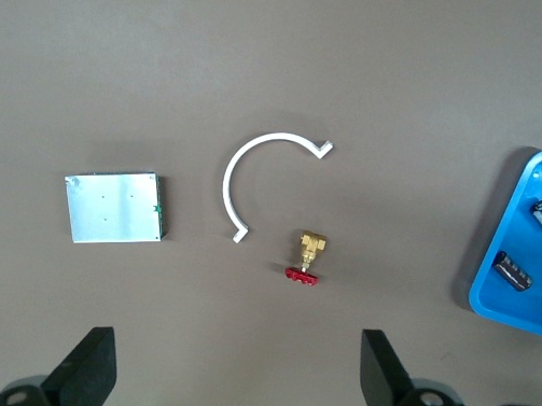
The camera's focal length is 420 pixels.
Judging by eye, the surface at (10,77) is 23 inches from the camera.
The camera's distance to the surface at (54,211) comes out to 25 inches.
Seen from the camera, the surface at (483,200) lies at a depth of 25 inches.
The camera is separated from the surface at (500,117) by 24 inches.
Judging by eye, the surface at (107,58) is 23 inches from the camera.
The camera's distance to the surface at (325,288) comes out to 26 inches.
